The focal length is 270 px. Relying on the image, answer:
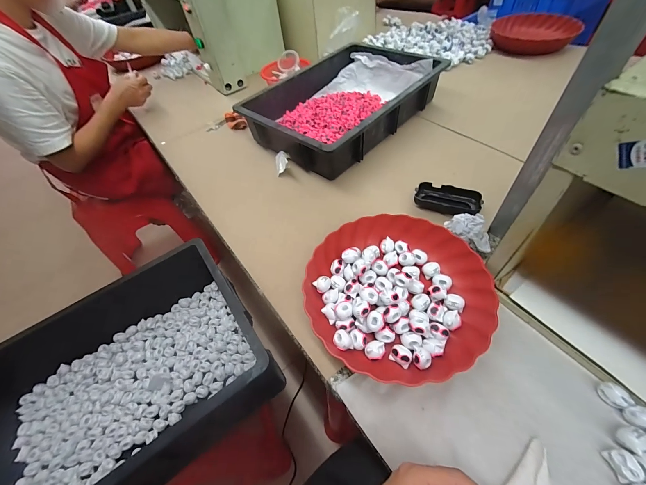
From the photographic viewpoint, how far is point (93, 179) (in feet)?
2.982

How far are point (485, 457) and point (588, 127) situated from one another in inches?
12.82

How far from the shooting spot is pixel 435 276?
40.4 centimetres

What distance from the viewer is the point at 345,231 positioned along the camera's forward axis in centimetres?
43.8

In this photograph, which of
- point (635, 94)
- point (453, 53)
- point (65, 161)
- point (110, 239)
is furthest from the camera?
point (110, 239)

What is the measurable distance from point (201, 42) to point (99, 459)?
3.362ft

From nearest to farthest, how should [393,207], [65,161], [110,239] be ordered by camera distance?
[393,207] < [65,161] < [110,239]

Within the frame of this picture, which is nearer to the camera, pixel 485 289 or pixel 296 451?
pixel 485 289

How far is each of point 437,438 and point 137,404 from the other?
1.928ft

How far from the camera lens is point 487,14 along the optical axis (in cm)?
144.0

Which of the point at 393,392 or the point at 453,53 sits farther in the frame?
the point at 453,53

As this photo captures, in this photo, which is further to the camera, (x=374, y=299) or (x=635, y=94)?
(x=374, y=299)

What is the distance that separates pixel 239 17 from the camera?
85.1 centimetres

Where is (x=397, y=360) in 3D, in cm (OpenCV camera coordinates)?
(9.3, 14.5, 33.8)

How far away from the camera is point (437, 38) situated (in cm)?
89.1

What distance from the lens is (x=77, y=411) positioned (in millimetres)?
569

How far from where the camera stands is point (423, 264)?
16.53 inches

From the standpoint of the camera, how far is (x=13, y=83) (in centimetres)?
61.0

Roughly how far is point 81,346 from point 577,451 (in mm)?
917

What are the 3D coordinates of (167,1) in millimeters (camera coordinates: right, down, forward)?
(-641, -990, 1126)

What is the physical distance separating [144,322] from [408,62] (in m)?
0.931

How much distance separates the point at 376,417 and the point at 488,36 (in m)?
1.169

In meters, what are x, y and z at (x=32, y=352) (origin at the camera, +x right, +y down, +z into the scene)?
(-0.602, 0.228, 0.567)
